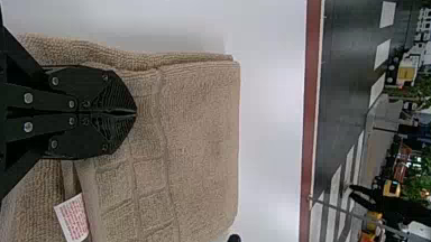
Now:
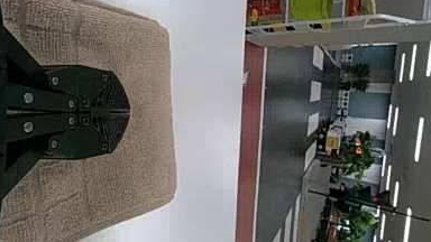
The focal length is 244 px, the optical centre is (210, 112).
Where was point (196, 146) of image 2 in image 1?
[266, 79]
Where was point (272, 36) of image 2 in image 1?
out of view
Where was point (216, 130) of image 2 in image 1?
[284, 61]
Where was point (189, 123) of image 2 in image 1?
[258, 55]
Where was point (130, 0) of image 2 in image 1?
out of view
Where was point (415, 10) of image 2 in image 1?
out of view
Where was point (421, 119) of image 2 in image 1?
out of view
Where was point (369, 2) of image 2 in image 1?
out of view
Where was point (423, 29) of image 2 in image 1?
out of view
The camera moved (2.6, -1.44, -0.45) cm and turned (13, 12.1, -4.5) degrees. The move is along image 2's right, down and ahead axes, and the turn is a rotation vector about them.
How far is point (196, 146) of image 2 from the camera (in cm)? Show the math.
Same point in image 1: (266, 79)
Lens distortion: small
Without the rotation = (266, 79) rotated by (-13, -12.1, 4.5) degrees = (213, 137)
Disparity in x = 213 - 196 = 17 px
Pixels from centre = 213 - 210 = 3 px
Depth = (focal length * move right - pixels from centre * move ahead) / disparity = (244 * 2.6 - 3 * (-0.45)) / 17 = (634.4 - (-1.35)) / 17 = 635.75 / 17 = 37.4 cm
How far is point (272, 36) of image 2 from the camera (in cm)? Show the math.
Same point in image 1: out of view, so can't triangulate
Depth: about 228.1 cm
